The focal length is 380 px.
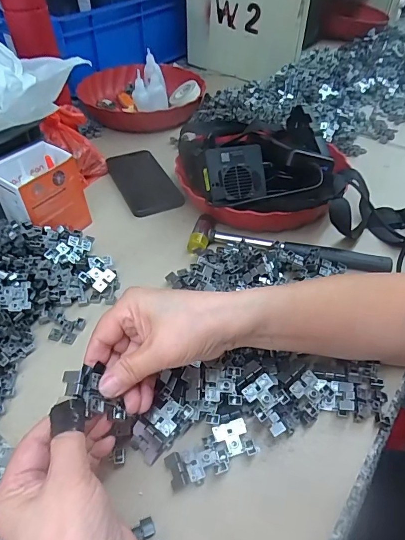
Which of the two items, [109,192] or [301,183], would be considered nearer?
[301,183]

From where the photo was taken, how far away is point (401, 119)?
0.803 m

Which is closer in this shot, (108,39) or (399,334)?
(399,334)

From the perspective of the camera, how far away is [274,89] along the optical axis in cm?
76.6

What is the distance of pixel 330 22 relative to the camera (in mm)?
1092

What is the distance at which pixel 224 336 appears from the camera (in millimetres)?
270

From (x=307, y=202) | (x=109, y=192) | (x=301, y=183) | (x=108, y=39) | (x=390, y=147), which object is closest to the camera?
(x=307, y=202)

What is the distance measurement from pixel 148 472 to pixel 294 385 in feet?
0.481

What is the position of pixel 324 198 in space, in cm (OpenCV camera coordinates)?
(14.7, -8.1, 46.6)

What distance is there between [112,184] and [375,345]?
470 mm

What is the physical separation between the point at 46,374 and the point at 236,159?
345 mm

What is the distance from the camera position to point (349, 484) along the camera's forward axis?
0.291 meters

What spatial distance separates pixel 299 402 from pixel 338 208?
25.6 centimetres

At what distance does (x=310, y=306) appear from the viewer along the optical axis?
0.990 feet

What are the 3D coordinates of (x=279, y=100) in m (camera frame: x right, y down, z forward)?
(0.144, -0.305, 0.732)

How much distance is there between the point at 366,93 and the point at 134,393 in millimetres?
861

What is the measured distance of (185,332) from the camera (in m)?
0.258

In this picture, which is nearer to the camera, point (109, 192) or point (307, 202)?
point (307, 202)

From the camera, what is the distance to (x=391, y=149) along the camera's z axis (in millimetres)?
709

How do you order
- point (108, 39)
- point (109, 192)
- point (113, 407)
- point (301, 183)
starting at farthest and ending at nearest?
1. point (108, 39)
2. point (109, 192)
3. point (301, 183)
4. point (113, 407)

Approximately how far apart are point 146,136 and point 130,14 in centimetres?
35.9

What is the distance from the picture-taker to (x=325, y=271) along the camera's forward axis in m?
0.461

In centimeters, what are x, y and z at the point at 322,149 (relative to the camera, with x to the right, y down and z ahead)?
(17.7, -17.0, 57.5)
